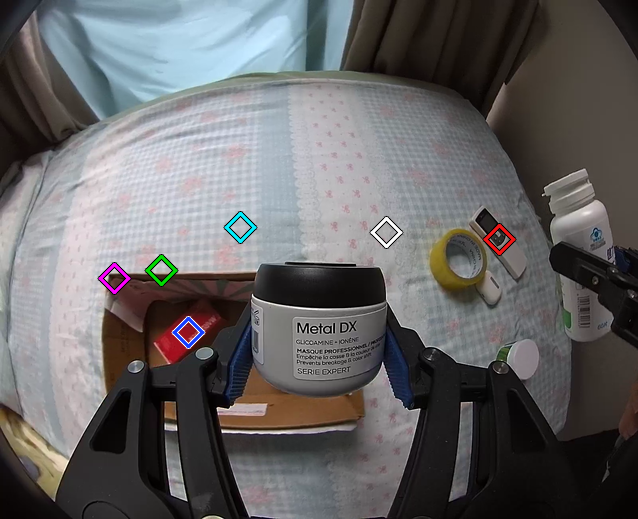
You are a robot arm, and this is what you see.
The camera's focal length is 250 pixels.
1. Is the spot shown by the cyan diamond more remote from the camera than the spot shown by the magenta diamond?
Yes
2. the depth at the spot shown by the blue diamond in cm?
28.6
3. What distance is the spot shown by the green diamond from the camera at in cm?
36.1
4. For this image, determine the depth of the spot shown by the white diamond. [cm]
40.5
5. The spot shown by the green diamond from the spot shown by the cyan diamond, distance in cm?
16.2
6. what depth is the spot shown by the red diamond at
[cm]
39.3
